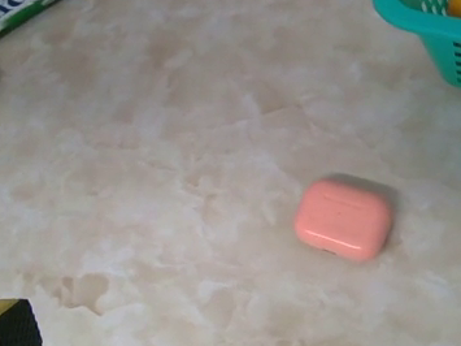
**If the photo were mistakenly rotated 180 degrees and then flipped left-to-right, which side of centre would the closed coral-pink rounded case at [344, 217] be on, right or left?
[1] right
[2] left**
[1]

**Suppose the closed coral-pink rounded case at [344, 217] gets flicked horizontally so it crosses the whole picture before leaving. Does it go right or left?
[1] right
[2] left**
[2]

